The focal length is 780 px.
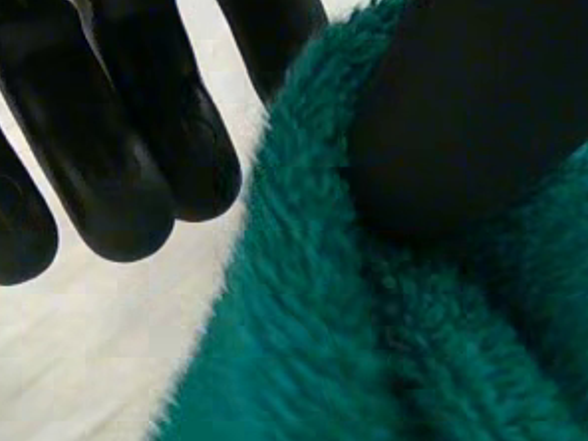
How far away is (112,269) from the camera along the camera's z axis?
0.588 meters

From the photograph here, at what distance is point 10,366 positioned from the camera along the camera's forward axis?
0.534 meters

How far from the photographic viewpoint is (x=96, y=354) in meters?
0.553

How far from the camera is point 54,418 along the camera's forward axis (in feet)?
1.719
